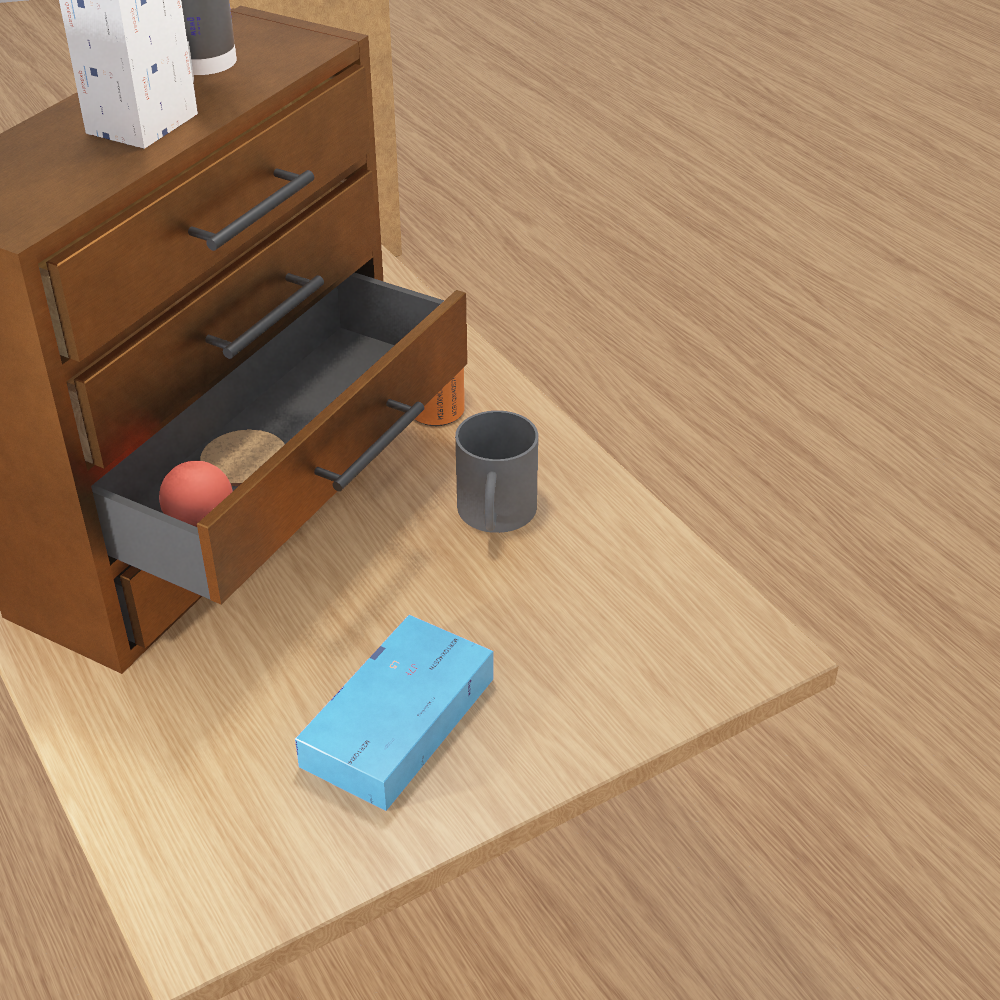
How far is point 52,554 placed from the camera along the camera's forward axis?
131.4cm

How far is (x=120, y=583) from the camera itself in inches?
52.81

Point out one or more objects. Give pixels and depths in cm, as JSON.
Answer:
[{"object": "mug", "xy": [496, 482], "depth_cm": 149.0}, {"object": "ball", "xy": [193, 491], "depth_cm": 129.3}]

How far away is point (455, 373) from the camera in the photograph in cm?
153.1

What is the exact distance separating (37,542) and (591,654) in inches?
20.87

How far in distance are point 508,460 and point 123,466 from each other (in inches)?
15.10

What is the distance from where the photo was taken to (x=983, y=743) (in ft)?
7.13

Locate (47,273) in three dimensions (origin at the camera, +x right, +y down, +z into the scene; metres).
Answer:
(-0.355, -0.178, 1.129)

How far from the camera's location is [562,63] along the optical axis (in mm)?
4081

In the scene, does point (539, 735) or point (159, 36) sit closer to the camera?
point (159, 36)

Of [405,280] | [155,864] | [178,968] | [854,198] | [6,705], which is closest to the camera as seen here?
[178,968]

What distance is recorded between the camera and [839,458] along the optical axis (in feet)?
8.87

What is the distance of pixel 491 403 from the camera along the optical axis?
1.71m

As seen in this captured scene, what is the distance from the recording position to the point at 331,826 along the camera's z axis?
4.073 feet

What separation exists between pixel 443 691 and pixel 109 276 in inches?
18.31

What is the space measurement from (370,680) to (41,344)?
0.42 m

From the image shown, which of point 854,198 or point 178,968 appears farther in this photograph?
point 854,198

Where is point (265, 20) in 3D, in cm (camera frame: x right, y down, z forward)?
(-23.3, -47.6, 142.8)
